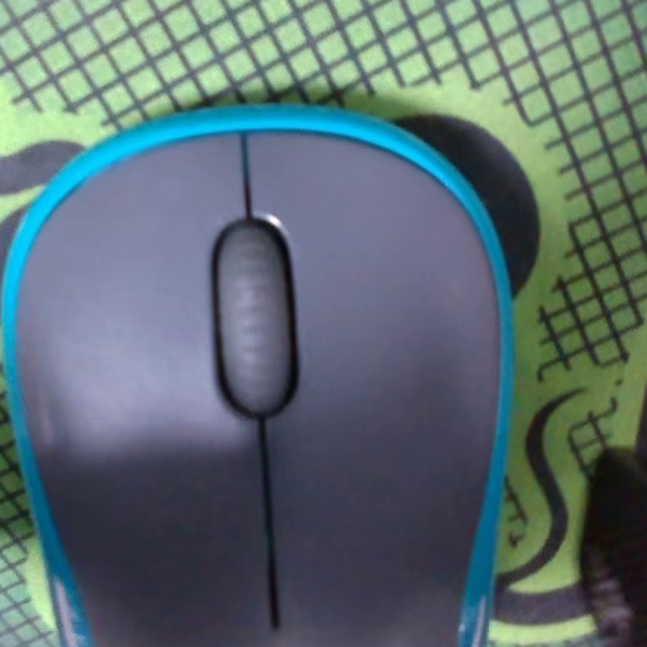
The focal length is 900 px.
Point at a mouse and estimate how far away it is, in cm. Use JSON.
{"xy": [259, 347], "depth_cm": 9.8}
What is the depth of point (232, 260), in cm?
9.8
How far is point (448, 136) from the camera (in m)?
0.116
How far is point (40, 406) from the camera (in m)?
0.102
